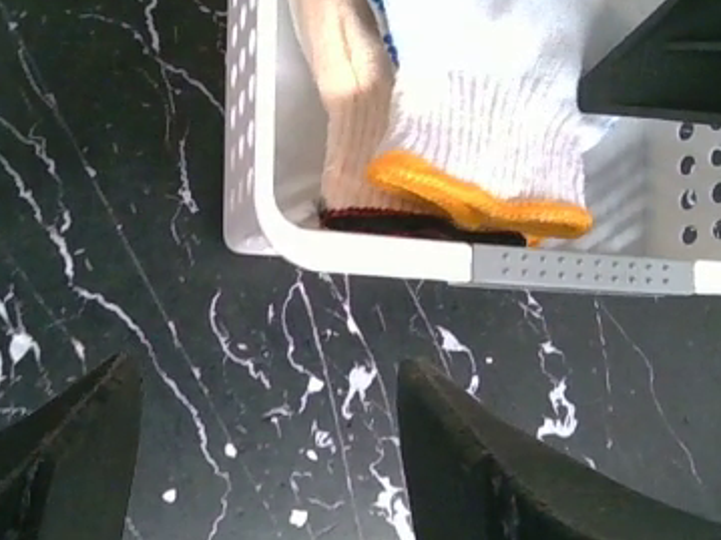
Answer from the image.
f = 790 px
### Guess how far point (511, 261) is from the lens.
roughly 0.236 m

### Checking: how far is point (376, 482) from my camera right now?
roughly 0.302 m

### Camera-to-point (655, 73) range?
roughly 0.276 m

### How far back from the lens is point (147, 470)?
roughly 0.270 m

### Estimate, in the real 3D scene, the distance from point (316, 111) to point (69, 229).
roughly 0.102 m

